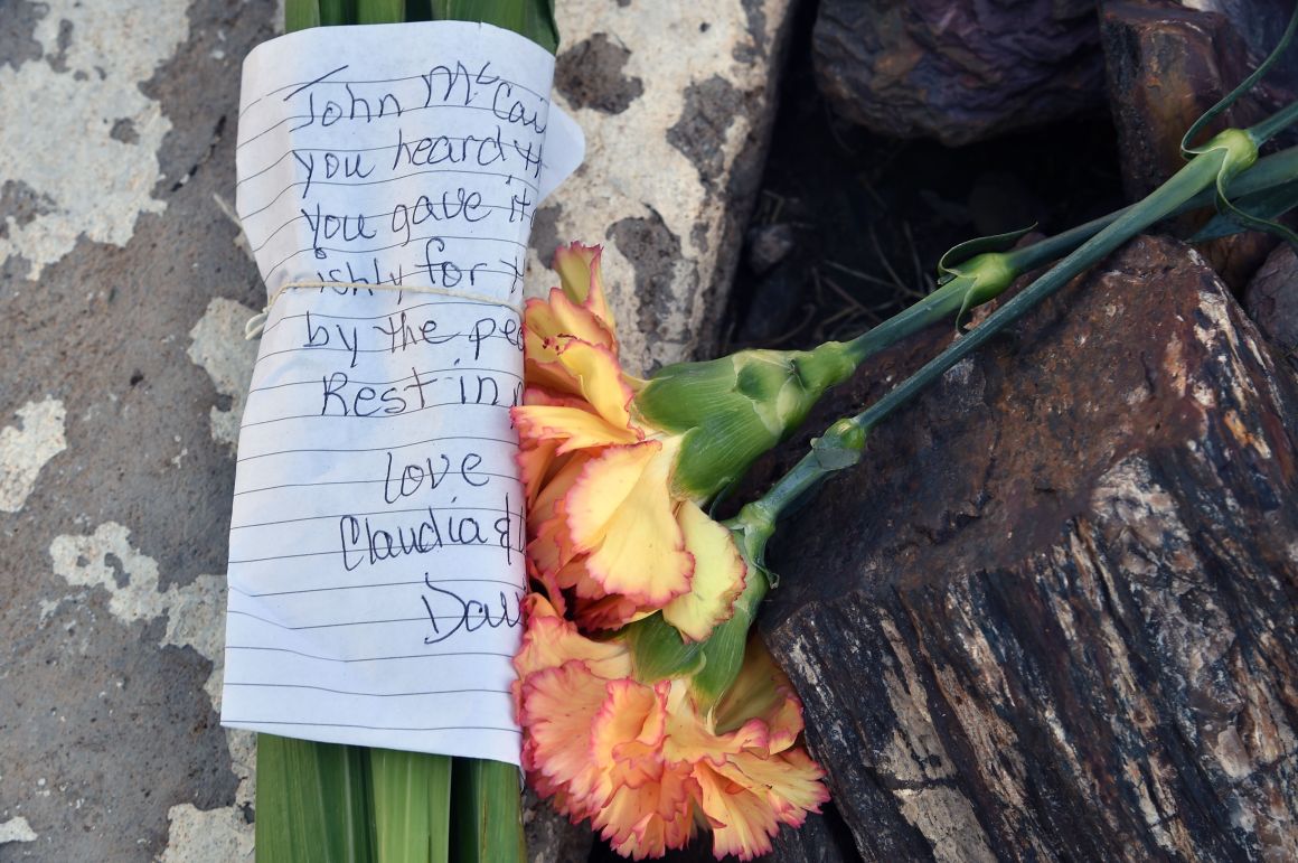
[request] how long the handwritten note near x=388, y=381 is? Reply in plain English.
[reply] Around 14.0 cm, longest side.
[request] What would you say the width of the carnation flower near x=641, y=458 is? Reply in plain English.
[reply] Around 6.6 cm across.
